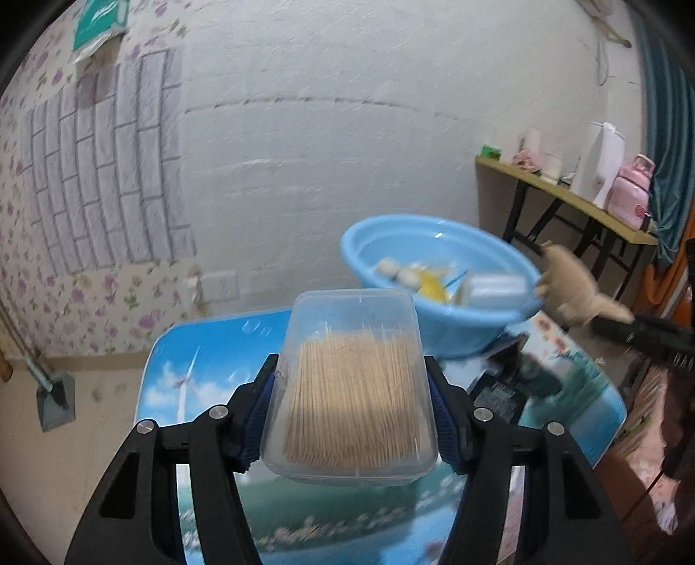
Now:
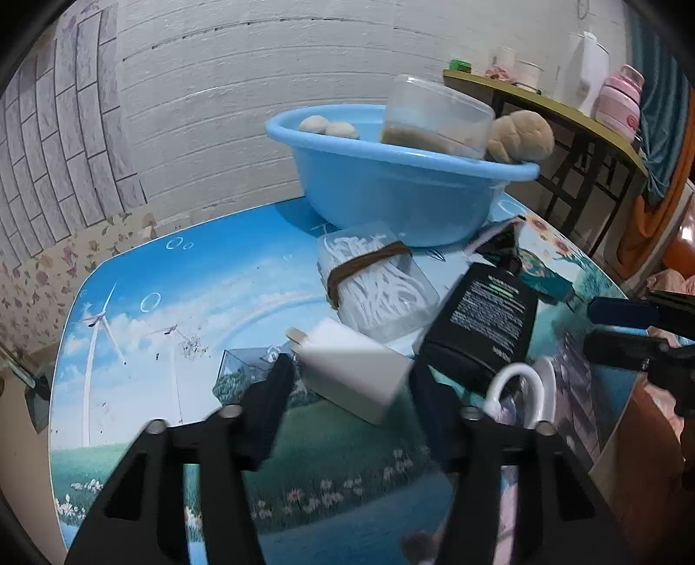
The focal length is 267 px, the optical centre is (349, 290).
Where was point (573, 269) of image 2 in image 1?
[565, 366]
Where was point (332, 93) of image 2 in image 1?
[375, 178]
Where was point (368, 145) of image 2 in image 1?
[427, 303]
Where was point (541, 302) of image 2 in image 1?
[530, 399]
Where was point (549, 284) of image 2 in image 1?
[540, 383]
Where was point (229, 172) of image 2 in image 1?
[276, 241]
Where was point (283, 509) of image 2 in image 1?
[352, 527]
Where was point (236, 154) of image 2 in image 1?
[284, 226]
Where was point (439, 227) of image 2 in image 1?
[463, 345]
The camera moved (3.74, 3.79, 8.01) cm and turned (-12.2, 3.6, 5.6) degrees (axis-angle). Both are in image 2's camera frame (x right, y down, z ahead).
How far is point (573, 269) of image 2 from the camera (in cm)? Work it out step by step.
Same point in image 1: (565, 366)
Lens distortion: too large to triangulate
Depth ≈ 21.9 cm
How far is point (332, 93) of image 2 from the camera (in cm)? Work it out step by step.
Same point in image 1: (375, 178)
Lens distortion: too large to triangulate
Depth ≈ 54.1 cm
